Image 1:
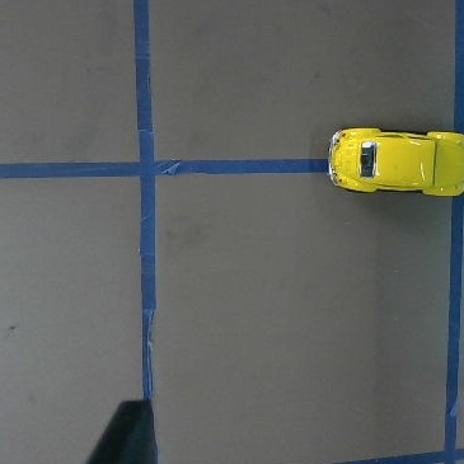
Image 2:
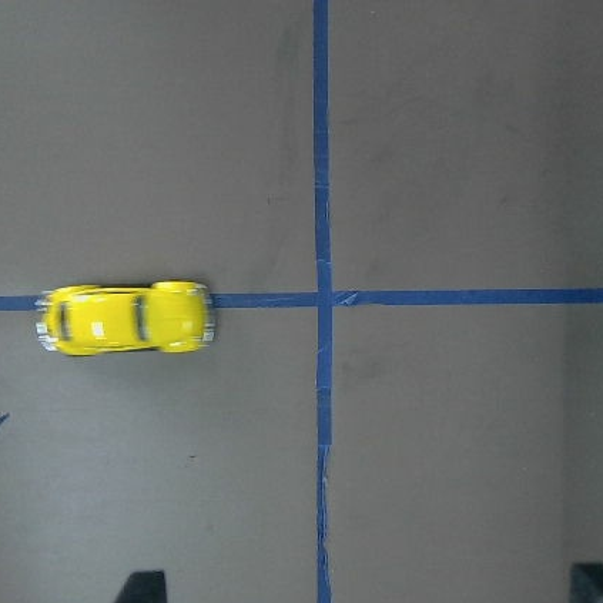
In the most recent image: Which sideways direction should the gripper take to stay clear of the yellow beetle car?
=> right
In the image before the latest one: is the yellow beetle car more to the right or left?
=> right
